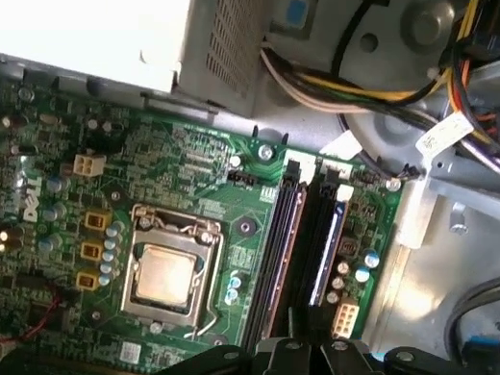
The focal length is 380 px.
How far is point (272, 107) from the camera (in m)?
0.21
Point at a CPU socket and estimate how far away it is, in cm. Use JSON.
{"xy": [173, 263], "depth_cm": 21.5}
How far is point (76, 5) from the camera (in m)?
0.06
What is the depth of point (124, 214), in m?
0.21
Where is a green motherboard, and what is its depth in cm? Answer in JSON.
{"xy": [147, 230], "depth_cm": 21.3}
